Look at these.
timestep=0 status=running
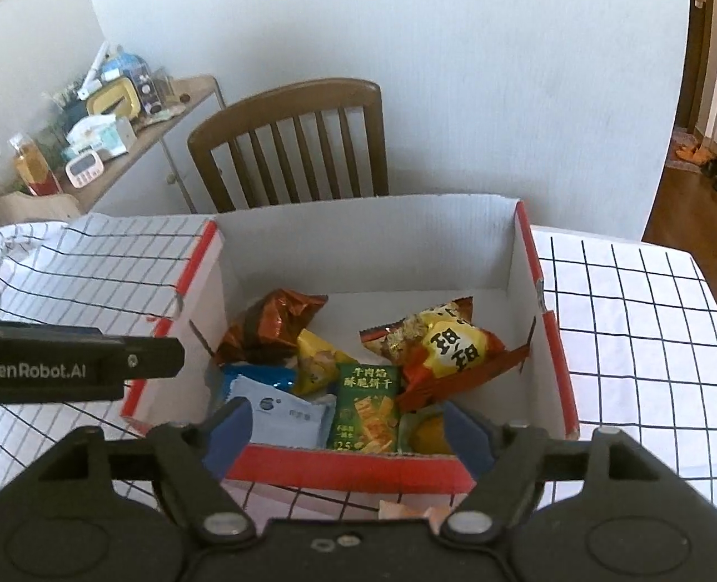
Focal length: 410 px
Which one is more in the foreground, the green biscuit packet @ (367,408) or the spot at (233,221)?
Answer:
The green biscuit packet @ (367,408), by the look of it.
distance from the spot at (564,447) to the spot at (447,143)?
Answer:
Around 109.5 centimeters, point to point.
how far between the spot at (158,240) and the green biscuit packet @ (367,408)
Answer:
About 42.7 centimeters, straight-line.
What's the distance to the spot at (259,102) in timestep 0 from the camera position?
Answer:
Looks like 84.1 centimeters.
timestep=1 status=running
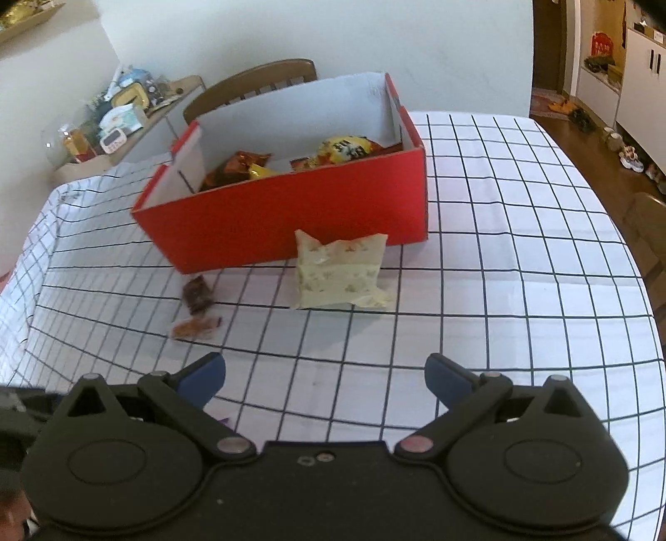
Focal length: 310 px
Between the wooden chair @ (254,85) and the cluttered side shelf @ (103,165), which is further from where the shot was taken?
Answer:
My answer is the wooden chair.
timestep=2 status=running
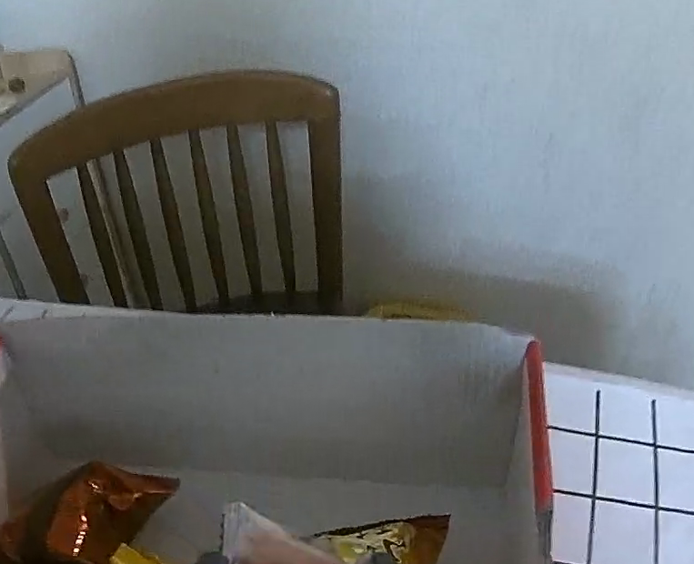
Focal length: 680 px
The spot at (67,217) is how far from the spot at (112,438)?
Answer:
Looks like 69.0 centimeters.
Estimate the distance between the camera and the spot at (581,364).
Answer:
Roughly 122.3 centimeters.
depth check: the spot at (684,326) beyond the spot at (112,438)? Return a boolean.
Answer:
true
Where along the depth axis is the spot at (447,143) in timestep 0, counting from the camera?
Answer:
The depth is 106.4 centimeters.
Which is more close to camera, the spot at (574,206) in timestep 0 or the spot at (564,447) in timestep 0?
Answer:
Looks like the spot at (564,447) in timestep 0.
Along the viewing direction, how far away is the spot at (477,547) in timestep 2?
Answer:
Roughly 32.3 centimeters.
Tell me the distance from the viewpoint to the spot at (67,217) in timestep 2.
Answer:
Depth: 96.1 centimeters.
